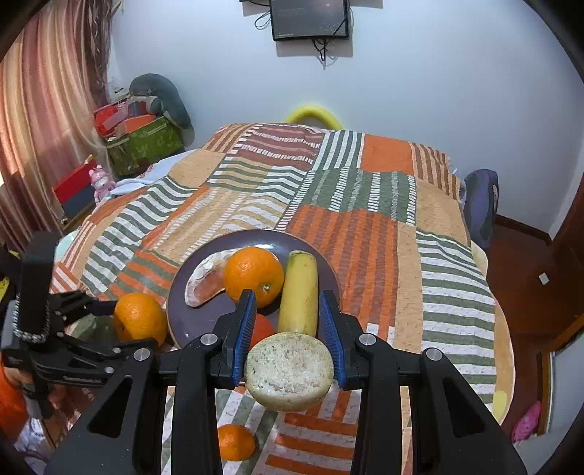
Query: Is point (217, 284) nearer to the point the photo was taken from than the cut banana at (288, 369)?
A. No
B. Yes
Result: A.
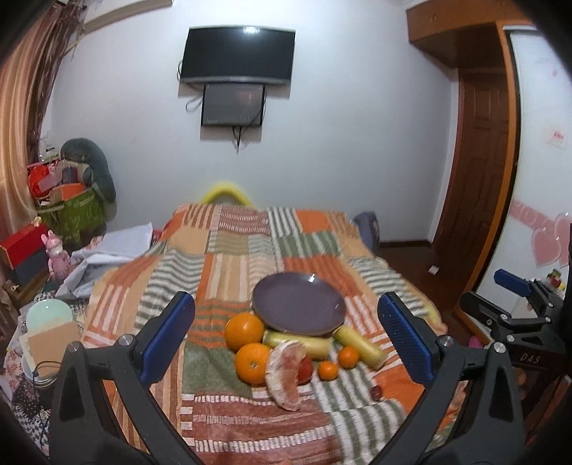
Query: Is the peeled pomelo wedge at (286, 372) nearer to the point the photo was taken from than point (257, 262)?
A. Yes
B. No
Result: A.
